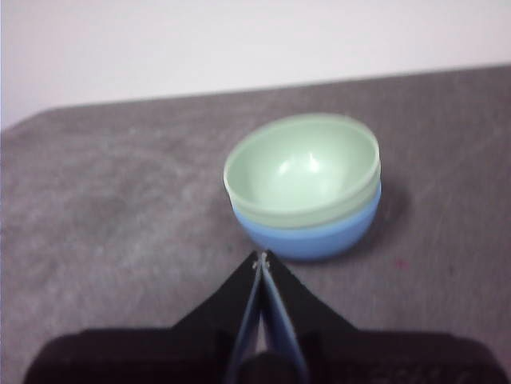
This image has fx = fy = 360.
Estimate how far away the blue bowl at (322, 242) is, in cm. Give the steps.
Actual size ≈ 10.6 cm
Edges: (251, 237), (374, 217)
Apparent size = √((374 − 251)² + (237 − 217)²) = 125 px
Depth = focal length × actual size ÷ apparent size = 360 × 10.6 ÷ 125 = 30.5 cm
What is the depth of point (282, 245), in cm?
29.4
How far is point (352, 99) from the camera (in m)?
0.637
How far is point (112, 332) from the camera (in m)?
0.058
